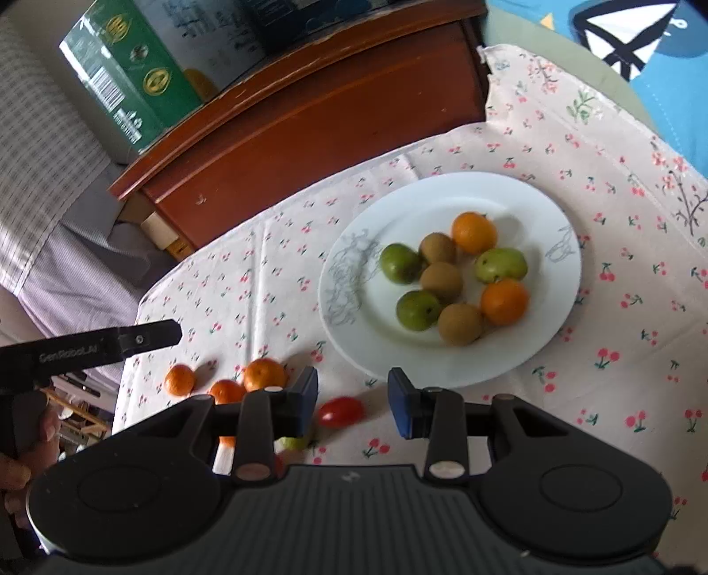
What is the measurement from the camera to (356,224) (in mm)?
302

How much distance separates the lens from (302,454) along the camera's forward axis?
207 mm

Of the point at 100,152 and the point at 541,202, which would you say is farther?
the point at 100,152

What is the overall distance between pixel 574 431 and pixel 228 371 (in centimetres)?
28.0

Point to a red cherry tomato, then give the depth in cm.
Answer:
(340, 411), 19.8 cm

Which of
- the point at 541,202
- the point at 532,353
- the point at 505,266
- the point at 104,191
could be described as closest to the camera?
the point at 532,353

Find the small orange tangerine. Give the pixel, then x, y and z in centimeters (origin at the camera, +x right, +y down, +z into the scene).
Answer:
(505, 302), at (9.0, 0.2, 17.7)

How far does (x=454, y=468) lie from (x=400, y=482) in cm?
1.2

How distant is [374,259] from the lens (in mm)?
279

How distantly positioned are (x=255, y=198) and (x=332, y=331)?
239 millimetres

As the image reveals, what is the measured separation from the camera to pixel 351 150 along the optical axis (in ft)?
1.180

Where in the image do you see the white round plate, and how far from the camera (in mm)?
(544,335), 168 mm

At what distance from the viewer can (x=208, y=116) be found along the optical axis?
0.285 meters

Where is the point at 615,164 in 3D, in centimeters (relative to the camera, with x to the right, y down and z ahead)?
(19.6, -9.9, 16.8)

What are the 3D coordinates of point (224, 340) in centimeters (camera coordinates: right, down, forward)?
(-12.5, 4.2, 31.0)

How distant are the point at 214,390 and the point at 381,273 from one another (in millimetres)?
166

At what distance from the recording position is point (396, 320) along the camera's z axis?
0.770ft

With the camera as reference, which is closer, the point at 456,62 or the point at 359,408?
the point at 359,408

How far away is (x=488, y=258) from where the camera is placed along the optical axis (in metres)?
0.200

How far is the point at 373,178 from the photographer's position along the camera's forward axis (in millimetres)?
357
